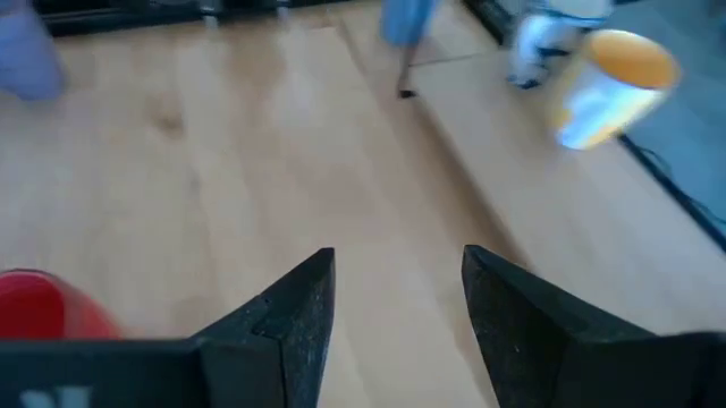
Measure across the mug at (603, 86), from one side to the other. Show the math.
Actual size: about 8.9 cm
Edges: (573, 56), (636, 120)
Size in the image = sqrt((636 - 573)^2 + (120 - 56)^2) = 90 px
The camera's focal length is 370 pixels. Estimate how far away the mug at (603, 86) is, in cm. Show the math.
Depth = focal length * actual size / size in the image = 370 * 8.9 / 90 = 36.6 cm
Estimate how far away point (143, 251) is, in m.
0.35
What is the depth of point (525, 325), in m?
0.07
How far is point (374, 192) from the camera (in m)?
0.42
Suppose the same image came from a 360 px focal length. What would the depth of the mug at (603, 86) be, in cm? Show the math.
Depth = focal length * actual size / size in the image = 360 * 8.9 / 90 = 35.6 cm
